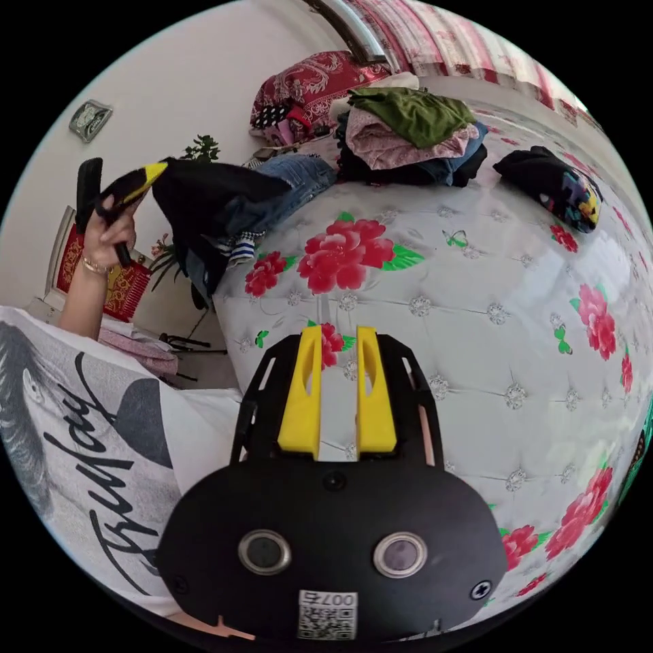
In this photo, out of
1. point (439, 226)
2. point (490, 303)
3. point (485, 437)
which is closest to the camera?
point (485, 437)

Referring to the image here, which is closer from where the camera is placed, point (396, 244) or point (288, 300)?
point (396, 244)

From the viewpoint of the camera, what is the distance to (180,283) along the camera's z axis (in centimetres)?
180.4

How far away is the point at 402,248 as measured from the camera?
35.3cm

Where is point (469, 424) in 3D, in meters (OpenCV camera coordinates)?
(0.203, 0.129, 0.213)

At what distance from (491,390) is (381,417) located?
0.268 m

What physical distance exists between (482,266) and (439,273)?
0.297ft

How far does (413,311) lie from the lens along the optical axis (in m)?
0.303

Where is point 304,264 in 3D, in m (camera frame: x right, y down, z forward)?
(-0.060, -0.172, 0.449)

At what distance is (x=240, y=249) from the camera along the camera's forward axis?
55.7 cm

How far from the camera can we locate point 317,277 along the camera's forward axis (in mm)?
414

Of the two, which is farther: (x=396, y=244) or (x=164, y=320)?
(x=164, y=320)

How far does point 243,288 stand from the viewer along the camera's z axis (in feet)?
1.724

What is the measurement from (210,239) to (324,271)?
51.2 cm

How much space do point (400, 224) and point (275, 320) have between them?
36.1 centimetres

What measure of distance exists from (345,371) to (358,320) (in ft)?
0.306

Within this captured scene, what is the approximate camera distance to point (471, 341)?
9.75 inches

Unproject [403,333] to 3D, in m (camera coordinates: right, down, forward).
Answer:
(0.122, -0.002, 0.298)

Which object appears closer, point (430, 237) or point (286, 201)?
point (430, 237)

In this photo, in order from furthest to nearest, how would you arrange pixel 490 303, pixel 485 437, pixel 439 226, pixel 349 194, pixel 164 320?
1. pixel 164 320
2. pixel 349 194
3. pixel 439 226
4. pixel 490 303
5. pixel 485 437

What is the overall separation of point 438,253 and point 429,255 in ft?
0.062

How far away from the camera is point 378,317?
1.069 feet

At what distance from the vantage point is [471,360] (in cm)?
24.0
